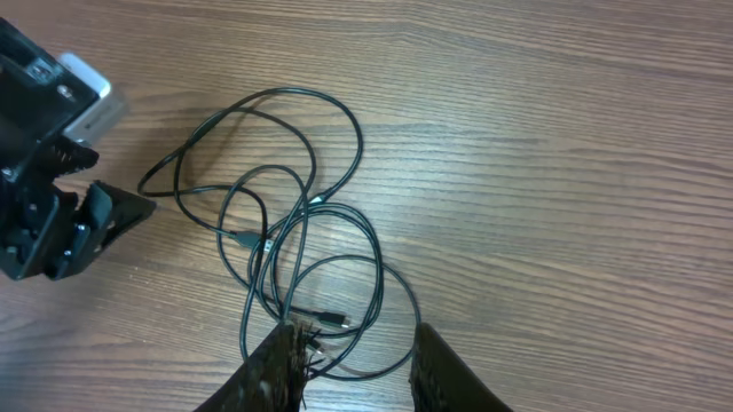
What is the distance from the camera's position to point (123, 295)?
0.411 metres

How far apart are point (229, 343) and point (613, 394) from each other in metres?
0.389

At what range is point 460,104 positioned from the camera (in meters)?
0.376

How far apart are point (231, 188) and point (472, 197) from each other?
0.252 meters

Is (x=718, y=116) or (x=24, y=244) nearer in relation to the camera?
(x=24, y=244)

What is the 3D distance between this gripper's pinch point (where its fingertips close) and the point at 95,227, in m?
0.230

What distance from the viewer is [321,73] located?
393 millimetres

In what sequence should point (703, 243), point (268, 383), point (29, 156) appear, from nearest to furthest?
point (268, 383) < point (29, 156) < point (703, 243)

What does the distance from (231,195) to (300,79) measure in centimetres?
14.4

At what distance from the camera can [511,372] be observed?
0.366m

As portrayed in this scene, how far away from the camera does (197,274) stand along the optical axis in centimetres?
40.2

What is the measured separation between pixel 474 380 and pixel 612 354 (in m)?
0.384

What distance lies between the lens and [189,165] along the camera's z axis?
1.332 ft

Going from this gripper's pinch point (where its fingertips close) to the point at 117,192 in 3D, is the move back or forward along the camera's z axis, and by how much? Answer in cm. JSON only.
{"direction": "forward", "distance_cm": 15.8}

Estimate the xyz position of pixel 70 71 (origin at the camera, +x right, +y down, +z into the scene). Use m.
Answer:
(-0.170, -0.077, 0.214)

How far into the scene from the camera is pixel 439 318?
37.5cm

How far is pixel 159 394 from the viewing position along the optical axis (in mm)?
405

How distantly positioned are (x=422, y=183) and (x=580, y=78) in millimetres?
187

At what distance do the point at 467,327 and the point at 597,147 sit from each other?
0.219 m

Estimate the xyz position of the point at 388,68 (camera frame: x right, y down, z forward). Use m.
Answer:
(0.027, -0.141, 0.385)

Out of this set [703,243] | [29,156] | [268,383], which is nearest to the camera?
[268,383]

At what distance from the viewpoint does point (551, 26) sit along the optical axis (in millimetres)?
369

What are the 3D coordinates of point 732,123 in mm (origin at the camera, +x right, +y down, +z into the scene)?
(350, -77, 349)

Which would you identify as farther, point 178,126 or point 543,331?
point 178,126

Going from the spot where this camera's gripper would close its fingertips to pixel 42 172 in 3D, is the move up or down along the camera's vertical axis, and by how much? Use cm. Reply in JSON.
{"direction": "up", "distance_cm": 5.4}

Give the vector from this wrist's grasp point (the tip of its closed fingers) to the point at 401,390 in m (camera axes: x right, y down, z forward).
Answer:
(0.039, 0.156, 0.282)

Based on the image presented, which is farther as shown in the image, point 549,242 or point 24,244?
point 549,242
